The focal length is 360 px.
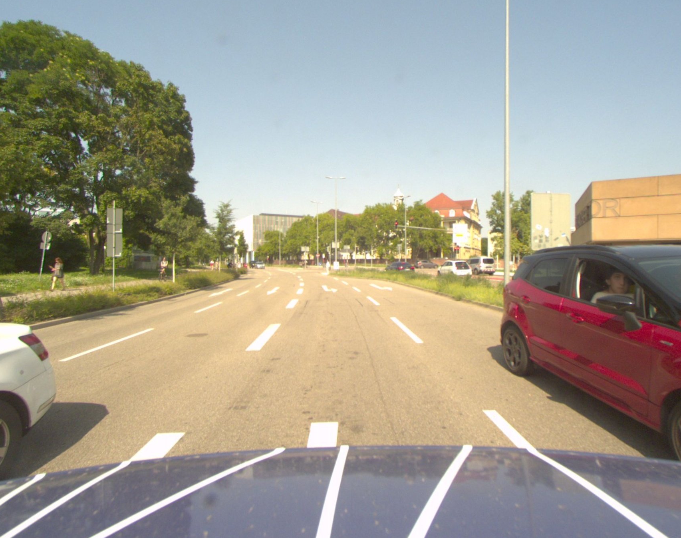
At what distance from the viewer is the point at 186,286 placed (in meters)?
21.1

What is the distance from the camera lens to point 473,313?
10679mm

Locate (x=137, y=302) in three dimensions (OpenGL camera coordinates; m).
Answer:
(-8.33, -1.37, -14.97)

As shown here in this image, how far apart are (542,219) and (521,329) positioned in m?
6.97

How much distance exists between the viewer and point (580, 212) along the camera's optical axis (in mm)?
36072

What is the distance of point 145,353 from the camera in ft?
23.3

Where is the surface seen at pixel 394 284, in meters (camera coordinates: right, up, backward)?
(3.40, -1.02, -23.20)

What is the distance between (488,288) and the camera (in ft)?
48.4

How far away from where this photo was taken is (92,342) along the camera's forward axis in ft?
27.2

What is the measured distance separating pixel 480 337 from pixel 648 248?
31.5m

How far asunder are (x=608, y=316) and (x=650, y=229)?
102 ft

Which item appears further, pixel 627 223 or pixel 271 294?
pixel 627 223

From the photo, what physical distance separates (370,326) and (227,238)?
25.0 metres

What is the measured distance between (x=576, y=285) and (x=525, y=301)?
830 millimetres

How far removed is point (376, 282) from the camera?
25.9 m

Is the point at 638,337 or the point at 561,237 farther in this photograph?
the point at 561,237

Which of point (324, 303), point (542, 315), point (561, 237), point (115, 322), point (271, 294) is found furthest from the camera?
point (271, 294)

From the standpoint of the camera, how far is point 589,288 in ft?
12.3

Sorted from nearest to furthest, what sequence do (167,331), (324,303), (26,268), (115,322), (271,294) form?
(167,331)
(115,322)
(324,303)
(271,294)
(26,268)

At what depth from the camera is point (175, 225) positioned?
65.3ft

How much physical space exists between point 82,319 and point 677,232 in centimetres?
3558

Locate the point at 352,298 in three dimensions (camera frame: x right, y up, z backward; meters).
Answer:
(0.48, -1.31, -15.81)

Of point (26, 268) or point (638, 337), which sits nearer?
point (638, 337)
